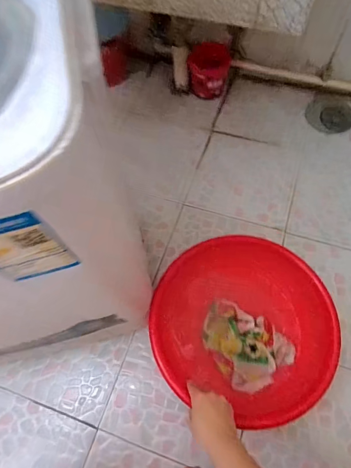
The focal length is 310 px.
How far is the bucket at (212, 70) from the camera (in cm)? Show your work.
Opposite edges: (209, 41), (209, 100)
Actual size ≈ 19.2 cm
Size in pixels = 100 - 41 = 59 px
Distance from the camera = focal length × actual size / size in pixels = 310 × 19.2 / 59 = 100.9 cm
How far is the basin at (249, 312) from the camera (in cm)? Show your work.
Opposite edges: (242, 235), (242, 430)
Actual size ≈ 42.8 cm
Size in pixels = 430 - 235 = 195 px
Distance from the camera = focal length × actual size / size in pixels = 310 × 42.8 / 195 = 68.0 cm
